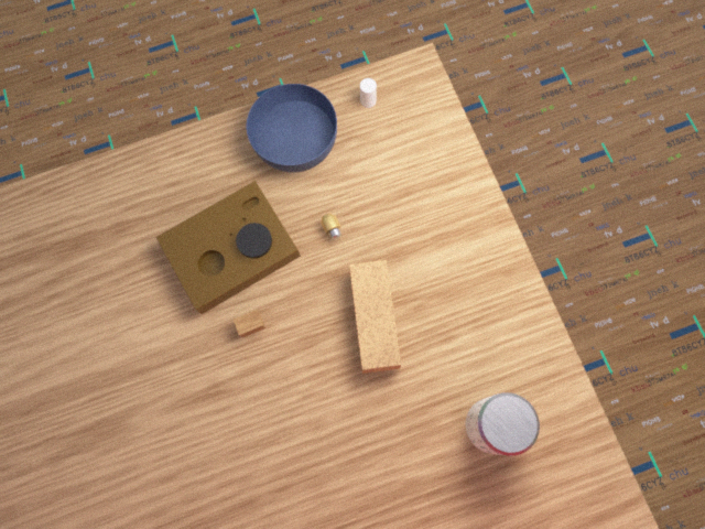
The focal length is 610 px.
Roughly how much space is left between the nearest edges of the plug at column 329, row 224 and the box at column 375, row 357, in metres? 0.05 m
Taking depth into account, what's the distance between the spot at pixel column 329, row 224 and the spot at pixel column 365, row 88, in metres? 0.22 m
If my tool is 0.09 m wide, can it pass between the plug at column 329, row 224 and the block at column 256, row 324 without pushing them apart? Yep
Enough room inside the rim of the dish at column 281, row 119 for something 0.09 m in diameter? Yep
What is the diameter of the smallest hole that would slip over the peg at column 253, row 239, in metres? 0.05 m
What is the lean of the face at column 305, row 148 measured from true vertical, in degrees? 90 deg
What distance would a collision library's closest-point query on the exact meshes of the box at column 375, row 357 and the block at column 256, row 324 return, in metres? 0.13 m
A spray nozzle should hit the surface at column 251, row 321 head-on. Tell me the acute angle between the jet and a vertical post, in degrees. 1 deg
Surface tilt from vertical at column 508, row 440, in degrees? 90 deg
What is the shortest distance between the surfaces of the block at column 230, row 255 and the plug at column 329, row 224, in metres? 0.05 m
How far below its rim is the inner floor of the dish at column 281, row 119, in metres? 0.04 m
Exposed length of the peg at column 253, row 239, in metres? 0.01 m
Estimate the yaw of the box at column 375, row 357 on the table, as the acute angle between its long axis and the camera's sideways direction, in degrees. 83 deg
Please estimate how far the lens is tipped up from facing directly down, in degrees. 16 deg
